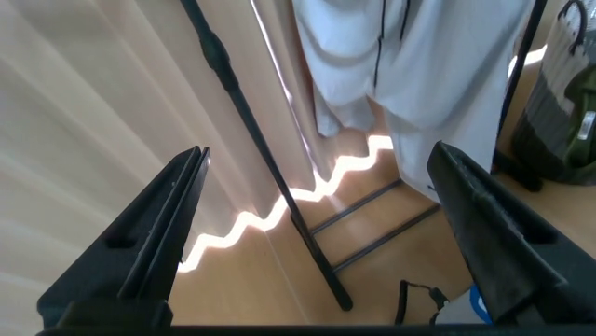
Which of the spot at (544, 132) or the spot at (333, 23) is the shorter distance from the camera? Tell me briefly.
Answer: the spot at (333, 23)
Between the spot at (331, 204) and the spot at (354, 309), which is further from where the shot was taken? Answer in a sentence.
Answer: The farther one is the spot at (331, 204).
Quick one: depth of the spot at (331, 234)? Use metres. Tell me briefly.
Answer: About 1.058 m from the camera.
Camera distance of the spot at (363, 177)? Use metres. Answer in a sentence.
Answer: The spot at (363, 177) sits about 1.154 m away.
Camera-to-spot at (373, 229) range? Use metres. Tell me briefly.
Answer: Roughly 1.031 m.
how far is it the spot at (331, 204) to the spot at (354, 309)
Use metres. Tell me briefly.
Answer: Looks like 0.364 m.
